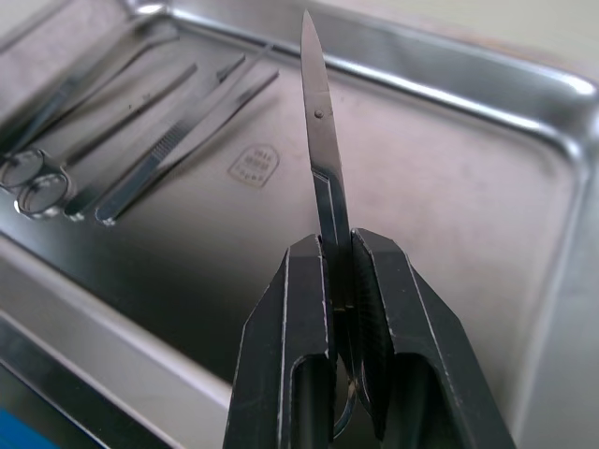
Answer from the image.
extra camera distance the metal tray at pixel (524,122) compared to the spot at pixel (523,348):
4.8 cm
estimated 3D distance, the spot at pixel (587,210) to the metal tray at pixel (524,122):
5.1 cm
range to the spot at pixel (590,171):
15.5 cm
lens-to-spot at pixel (311,294) distance:
6.7 cm
